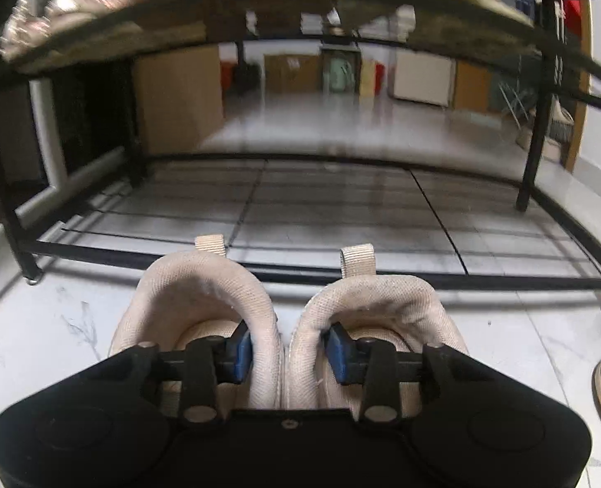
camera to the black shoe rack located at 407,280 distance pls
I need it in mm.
Looks like 119 mm.
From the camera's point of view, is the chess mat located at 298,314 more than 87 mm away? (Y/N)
I don't see any chess mat in this image.
